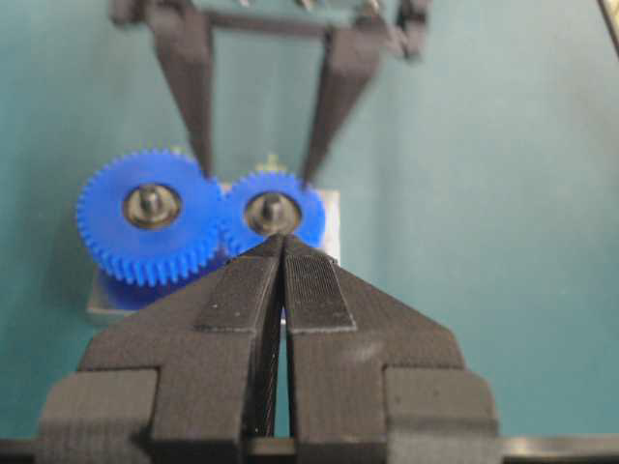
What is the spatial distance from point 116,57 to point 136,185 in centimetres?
20.4

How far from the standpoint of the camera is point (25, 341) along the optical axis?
14.55 inches

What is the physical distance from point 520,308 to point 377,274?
3.83 inches

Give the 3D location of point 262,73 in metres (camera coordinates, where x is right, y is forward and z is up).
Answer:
(-0.030, 0.519, 0.130)

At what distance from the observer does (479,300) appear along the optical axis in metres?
0.410

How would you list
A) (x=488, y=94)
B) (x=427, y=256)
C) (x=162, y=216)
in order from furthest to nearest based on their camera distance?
(x=488, y=94) → (x=427, y=256) → (x=162, y=216)

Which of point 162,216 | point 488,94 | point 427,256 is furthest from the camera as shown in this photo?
point 488,94

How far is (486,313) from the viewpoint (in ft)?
1.327

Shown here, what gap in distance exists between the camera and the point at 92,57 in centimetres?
51.4

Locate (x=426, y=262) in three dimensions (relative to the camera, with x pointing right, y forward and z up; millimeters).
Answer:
(88, 424, -24)

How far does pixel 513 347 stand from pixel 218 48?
1.116ft

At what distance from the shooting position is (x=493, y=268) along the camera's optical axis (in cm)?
42.5

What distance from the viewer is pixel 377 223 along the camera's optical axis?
0.439 m

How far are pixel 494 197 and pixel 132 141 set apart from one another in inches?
10.88

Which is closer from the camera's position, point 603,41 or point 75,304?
point 75,304

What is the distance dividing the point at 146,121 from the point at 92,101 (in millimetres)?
48

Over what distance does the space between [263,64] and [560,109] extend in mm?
256

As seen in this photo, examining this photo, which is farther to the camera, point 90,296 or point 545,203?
point 545,203

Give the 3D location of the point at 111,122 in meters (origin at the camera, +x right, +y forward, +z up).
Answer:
(-0.144, 0.475, 0.082)

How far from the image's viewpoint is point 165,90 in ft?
1.639

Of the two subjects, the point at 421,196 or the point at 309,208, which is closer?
the point at 309,208

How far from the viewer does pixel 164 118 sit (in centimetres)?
48.1

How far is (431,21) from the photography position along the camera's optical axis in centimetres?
57.7
